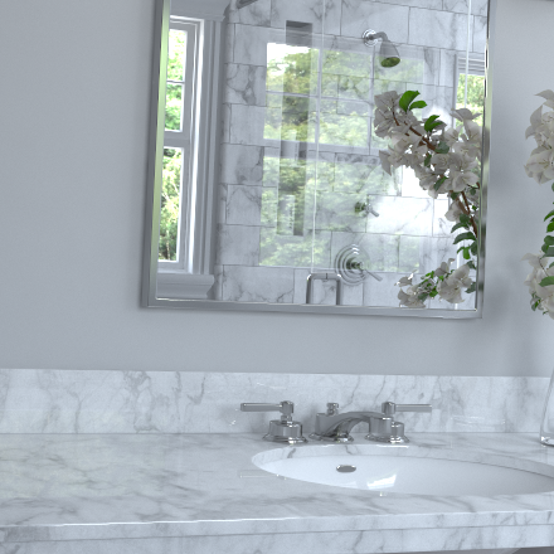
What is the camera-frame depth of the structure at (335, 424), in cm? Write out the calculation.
Edge pixels: (240, 410), (430, 411)
Physical size across the view ≈ 34.0 cm
Size in pixels = √((430 − 240)² + (411 − 410)²) = 190 px
Focal length ≈ 1120 px
Distance from the camera = focal length × physical size / size in pixels = 1120 × 34.0 / 190 = 200.4 cm
